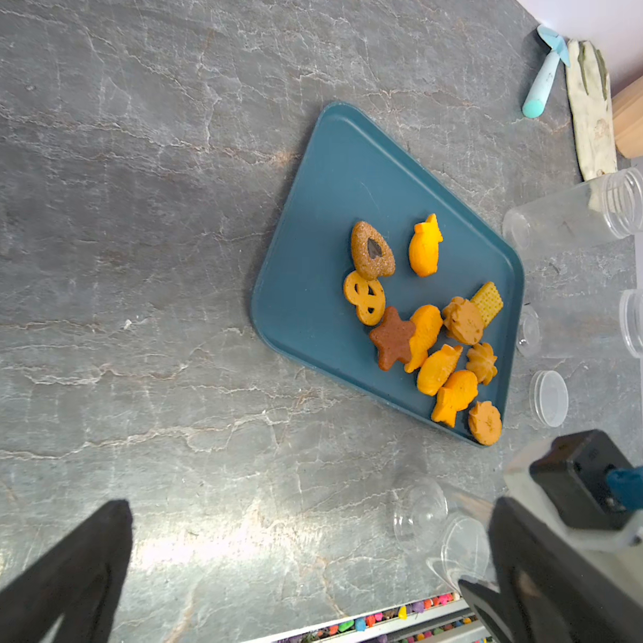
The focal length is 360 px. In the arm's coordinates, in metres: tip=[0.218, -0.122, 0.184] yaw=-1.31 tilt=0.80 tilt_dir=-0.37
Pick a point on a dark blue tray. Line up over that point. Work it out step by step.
Dark blue tray: pixel (359, 179)
Where the gripper would land: (171, 435)
Gap right in the image ≈ 0.153 m
Gap up in the image ≈ 0.200 m
Image right, in the arm's axes = (cos(yaw), sin(yaw)) = (cos(-1.31), sin(-1.31)) = (0.258, -0.966)
Image up, in the arm's axes = (-sin(yaw), cos(yaw)) = (0.966, 0.258)
Move = gap right * image right + gap up * image up = 0.153 * (0.258, -0.966) + 0.200 * (0.966, 0.258) = (0.233, -0.096) m
Target = tip + move = (0.218, -0.122) + (0.233, -0.096) = (0.451, -0.218) m
Length of the move = sqrt(0.233^2 + (-0.096)^2) = 0.252 m
Lined up already (within 0.02 m)? 0.252 >= 0.02, so no
